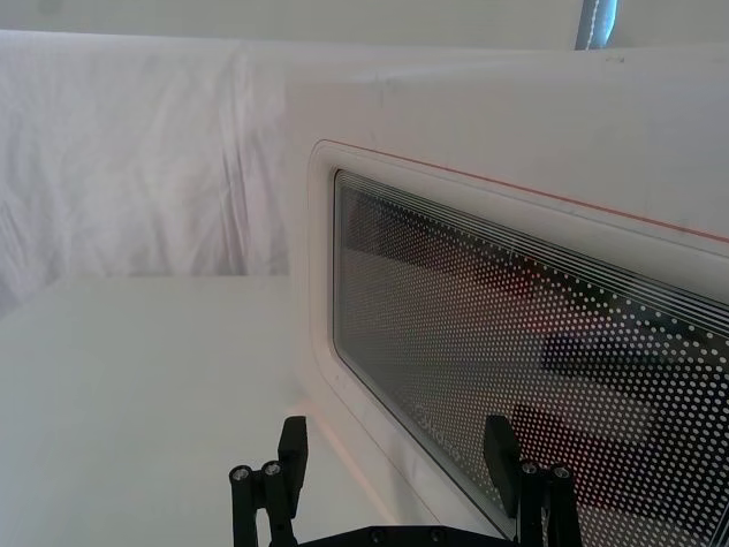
point [32, 533] compared to point [32, 344], nearer:
Point [32, 533]
point [81, 333] compared to point [116, 233], nearer:
Point [81, 333]
point [80, 69] compared to point [147, 22], nearer:
Point [80, 69]
camera depth of point [271, 420]:
36 cm
Euclidean point [147, 22]–point [81, 333]:
59 cm
